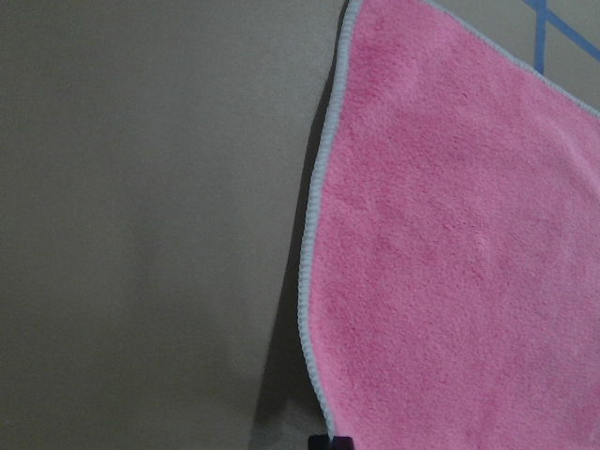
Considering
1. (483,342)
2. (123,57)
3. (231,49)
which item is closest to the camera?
(123,57)

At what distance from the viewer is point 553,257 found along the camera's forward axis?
10.58 inches

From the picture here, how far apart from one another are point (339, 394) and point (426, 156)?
5.02 inches

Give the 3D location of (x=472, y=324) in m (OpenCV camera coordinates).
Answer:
(0.093, 0.053, 0.233)

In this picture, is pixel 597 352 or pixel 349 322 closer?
pixel 349 322

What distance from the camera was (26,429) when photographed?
140mm

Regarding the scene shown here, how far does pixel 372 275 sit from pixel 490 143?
0.373ft

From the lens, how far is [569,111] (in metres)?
0.299

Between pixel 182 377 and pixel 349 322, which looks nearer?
pixel 182 377

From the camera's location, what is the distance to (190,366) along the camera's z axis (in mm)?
167

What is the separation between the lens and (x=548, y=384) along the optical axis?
256mm

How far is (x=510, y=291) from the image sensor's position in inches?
9.77

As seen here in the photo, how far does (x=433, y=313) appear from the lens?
22.1cm

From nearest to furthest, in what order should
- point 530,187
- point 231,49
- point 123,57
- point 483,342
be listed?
point 123,57 → point 231,49 → point 483,342 → point 530,187

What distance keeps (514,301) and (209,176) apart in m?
0.185

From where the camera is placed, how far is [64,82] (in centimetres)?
15.6

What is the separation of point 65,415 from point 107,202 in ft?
0.244

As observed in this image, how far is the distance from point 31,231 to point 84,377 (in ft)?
0.175

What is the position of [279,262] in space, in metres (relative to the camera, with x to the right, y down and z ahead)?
(-0.009, 0.015, 0.189)

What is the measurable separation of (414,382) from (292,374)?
0.213 feet

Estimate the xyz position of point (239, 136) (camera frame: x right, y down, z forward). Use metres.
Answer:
(-0.026, -0.039, 0.186)

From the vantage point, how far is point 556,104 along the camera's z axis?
0.292 metres

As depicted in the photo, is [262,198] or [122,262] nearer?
[122,262]
